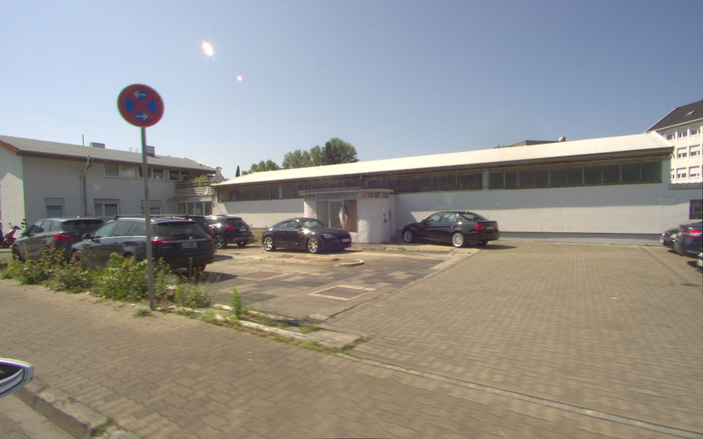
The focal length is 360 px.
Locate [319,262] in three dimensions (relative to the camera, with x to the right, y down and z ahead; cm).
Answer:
(-98, 106, 1105)

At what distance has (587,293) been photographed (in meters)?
6.83

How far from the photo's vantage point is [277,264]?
11307 millimetres

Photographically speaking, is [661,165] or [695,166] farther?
[695,166]

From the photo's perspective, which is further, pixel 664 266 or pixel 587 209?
pixel 587 209

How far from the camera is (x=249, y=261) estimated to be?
39.7 ft

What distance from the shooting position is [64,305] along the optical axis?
5.82 m

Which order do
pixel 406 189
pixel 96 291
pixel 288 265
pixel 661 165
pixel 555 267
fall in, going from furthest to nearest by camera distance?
1. pixel 406 189
2. pixel 661 165
3. pixel 288 265
4. pixel 555 267
5. pixel 96 291

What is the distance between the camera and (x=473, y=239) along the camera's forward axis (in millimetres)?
13933

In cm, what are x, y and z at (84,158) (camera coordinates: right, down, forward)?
(-1743, -426, 2337)

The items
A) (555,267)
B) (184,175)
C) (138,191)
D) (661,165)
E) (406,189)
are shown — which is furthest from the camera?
(184,175)

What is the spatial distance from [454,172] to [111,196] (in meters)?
23.8

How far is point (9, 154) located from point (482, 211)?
29128 mm

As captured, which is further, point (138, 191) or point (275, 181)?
point (138, 191)

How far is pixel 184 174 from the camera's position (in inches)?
1330

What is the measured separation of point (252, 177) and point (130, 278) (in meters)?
22.5

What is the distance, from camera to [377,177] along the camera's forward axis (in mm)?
20059

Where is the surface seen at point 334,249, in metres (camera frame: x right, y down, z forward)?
(-0.68, 0.86, 13.70)

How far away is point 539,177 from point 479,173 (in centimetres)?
259

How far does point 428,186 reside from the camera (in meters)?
18.5

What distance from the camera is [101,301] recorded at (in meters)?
5.92

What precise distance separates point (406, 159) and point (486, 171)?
6810mm

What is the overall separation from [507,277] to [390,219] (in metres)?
10.6
